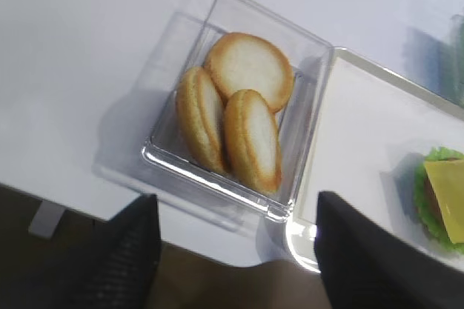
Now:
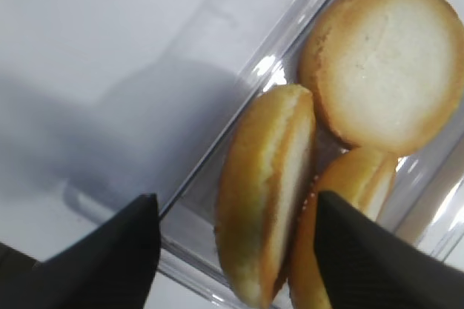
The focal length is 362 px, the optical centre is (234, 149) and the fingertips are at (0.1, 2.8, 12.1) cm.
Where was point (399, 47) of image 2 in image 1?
[249, 60]
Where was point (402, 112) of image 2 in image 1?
[264, 88]
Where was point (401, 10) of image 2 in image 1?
[242, 45]
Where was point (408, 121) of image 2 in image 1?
[269, 93]
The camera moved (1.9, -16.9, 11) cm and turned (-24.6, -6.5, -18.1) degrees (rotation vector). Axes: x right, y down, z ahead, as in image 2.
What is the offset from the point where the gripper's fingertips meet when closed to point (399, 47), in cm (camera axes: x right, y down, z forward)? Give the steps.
In image 1: (249, 60)
Lens distortion: small
With the camera's turn undone = (249, 60) rotated by (24.6, 6.5, 18.1) degrees = (362, -119)
Parallax in y = -119 − 47 = -166 px
Pixels from centre = -119 − 149 = -268 px
Depth = (focal length × move down − pixels from centre × move ahead) ÷ parallax = (362 × (-16.9) − (-268) × 11) ÷ (-166) = (-6117.8 − (-2948)) ÷ (-166) = -3169.8 ÷ (-166) = 19.1 cm
Right of the camera = (x − centre x) × depth ÷ focal length = (399 − 234) × 19.1 ÷ 362 = 8.7 cm
Down from the camera = (y − centre y) × depth ÷ focal length = (47 − 149) × 19.1 ÷ 362 = -5.4 cm
Offset = (right, down, depth) − fingertips = (8.7, -5.4, 19.1) − (0.1, 2.8, 12.1) = (8.6, -8.2, 7.0) cm
Would closing now pinch that exact spot? no
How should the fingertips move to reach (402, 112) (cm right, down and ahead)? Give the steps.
In image 1: (264, 88)
Lens distortion: small
With the camera's turn undone = (264, 88) rotated by (24.6, 6.5, 18.1) degrees = (365, -73)
Parallax in y = -73 − 112 = -185 px
Pixels from centre = -73 − 149 = -222 px
Depth = (focal length × move down − pixels from centre × move ahead) ÷ parallax = (362 × (-16.9) − (-222) × 11) ÷ (-185) = (-6117.8 − (-2442)) ÷ (-185) = -3675.8 ÷ (-185) = 19.9 cm
Right of the camera = (x − centre x) × depth ÷ focal length = (402 − 234) × 19.9 ÷ 362 = 9.2 cm
Down from the camera = (y − centre y) × depth ÷ focal length = (112 − 149) × 19.9 ÷ 362 = -2.0 cm
Offset = (right, down, depth) − fingertips = (9.2, -2.0, 19.9) − (0.1, 2.8, 12.1) = (9.1, -4.8, 7.8) cm
Would closing now pinch that exact spot? no
